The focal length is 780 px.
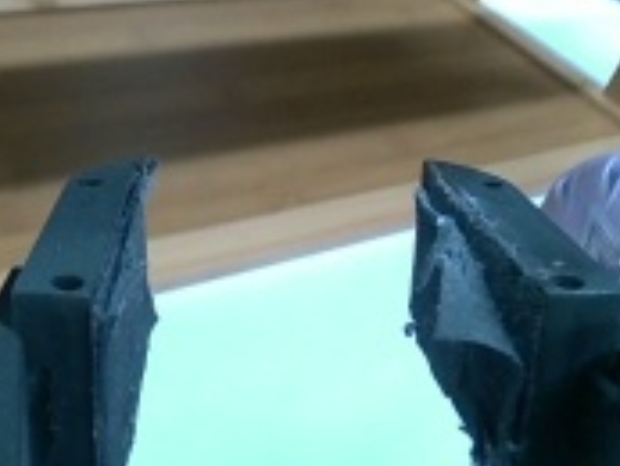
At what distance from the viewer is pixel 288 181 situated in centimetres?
35.2

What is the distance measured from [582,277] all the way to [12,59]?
349mm

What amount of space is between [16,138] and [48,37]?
0.090m

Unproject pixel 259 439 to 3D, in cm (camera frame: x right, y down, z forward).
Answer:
(-1.7, 6.6, 25.5)

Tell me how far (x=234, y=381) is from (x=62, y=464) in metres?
0.193

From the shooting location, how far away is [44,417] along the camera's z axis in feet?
0.246

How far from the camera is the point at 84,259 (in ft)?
0.260

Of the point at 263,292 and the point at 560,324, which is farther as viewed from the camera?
the point at 263,292

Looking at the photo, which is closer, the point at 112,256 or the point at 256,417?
the point at 112,256

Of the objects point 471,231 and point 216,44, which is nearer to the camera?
point 471,231

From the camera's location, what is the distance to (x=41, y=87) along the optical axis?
358 mm

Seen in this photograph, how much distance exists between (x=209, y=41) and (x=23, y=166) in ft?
0.500

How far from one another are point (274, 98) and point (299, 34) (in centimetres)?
7.8

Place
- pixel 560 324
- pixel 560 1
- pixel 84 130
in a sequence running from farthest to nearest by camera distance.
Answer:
1. pixel 560 1
2. pixel 84 130
3. pixel 560 324

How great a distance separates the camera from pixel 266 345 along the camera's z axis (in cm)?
28.4

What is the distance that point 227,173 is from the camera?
0.344m

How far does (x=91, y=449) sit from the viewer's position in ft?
0.252

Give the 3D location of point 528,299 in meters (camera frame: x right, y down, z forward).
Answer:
(0.022, 0.007, 0.082)

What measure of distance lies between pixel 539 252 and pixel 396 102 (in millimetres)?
348

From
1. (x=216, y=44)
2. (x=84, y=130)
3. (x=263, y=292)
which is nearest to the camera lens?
(x=263, y=292)

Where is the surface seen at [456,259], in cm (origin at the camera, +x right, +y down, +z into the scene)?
(1.7, 0.3, 9.8)

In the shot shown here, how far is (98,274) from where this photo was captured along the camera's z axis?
77mm

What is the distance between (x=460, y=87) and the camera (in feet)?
1.489
